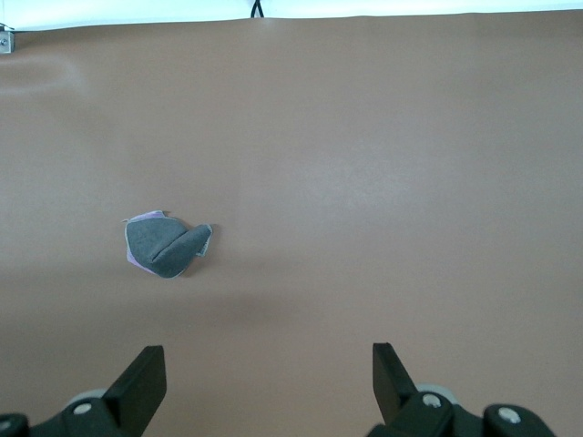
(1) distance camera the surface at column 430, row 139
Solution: Its depth is about 63.3 centimeters.
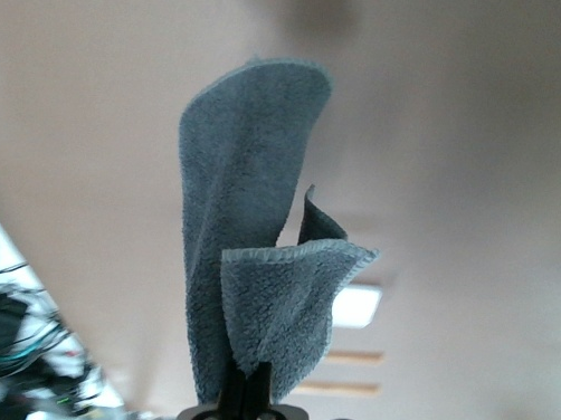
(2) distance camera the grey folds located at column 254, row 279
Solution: Its depth is about 14.8 centimeters.
